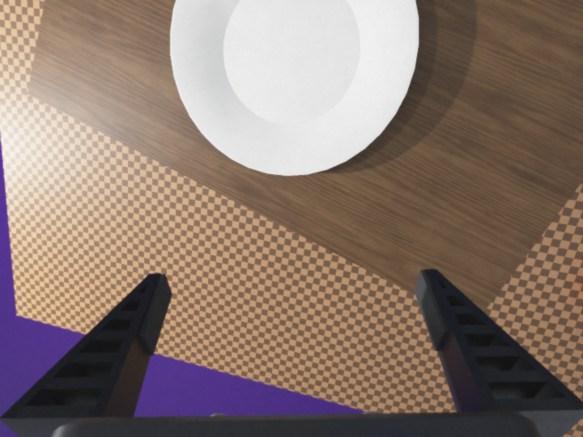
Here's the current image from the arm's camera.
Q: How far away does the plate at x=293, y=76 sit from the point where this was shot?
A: 0.379m
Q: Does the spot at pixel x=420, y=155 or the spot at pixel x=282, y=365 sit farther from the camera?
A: The spot at pixel x=282, y=365
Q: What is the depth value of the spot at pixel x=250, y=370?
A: 0.491m
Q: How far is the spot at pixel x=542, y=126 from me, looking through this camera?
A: 0.347m
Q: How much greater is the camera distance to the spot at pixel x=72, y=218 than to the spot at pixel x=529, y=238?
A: 0.113m
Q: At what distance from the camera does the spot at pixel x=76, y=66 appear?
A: 0.431m
